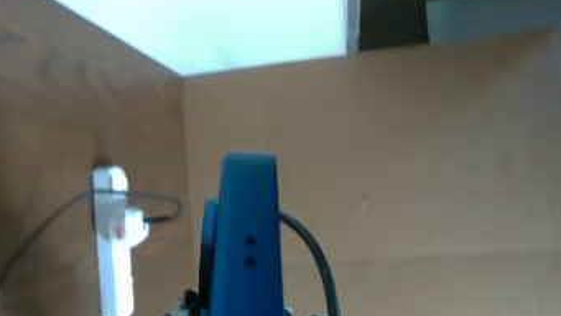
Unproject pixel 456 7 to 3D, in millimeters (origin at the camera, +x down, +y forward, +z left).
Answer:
(-780, 2826, -902)

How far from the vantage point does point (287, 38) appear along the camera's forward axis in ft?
3.022

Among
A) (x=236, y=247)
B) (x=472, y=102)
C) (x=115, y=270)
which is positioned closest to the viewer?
(x=236, y=247)

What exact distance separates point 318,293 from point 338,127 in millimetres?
330

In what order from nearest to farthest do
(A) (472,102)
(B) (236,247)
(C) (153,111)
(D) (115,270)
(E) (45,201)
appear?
(B) (236,247)
(E) (45,201)
(D) (115,270)
(C) (153,111)
(A) (472,102)

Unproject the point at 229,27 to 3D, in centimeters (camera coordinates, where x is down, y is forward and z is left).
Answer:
(-20.3, 82.3, 8.1)

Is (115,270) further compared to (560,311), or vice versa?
(560,311)

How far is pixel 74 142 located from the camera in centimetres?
66.9

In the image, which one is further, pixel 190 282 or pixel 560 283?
pixel 190 282

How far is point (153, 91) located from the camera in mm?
973

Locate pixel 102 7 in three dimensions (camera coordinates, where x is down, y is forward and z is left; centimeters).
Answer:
(-19.8, 68.1, 23.4)

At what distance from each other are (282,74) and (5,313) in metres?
0.727

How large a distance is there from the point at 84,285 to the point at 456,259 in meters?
0.678

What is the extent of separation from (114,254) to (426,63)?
68.1cm

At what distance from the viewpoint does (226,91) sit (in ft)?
3.665

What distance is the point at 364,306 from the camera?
41.50 inches

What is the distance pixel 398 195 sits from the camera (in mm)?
1048

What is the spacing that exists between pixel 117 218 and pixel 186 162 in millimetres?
447

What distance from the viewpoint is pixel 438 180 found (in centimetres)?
103.6

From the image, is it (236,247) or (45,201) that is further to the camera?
(45,201)

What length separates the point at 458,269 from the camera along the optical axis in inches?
40.34

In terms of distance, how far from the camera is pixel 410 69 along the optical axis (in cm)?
105.1

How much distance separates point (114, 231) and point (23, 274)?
0.523 feet
